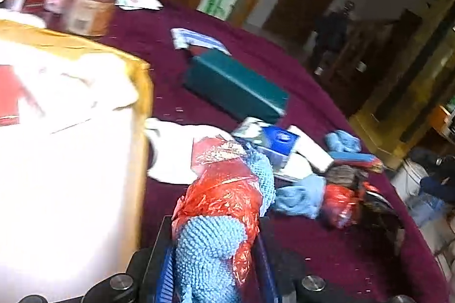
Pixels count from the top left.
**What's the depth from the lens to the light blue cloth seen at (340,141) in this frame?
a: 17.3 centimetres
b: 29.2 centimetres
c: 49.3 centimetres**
c: 49.3 centimetres

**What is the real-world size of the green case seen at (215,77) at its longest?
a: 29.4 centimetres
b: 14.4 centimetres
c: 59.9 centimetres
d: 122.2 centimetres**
b: 14.4 centimetres

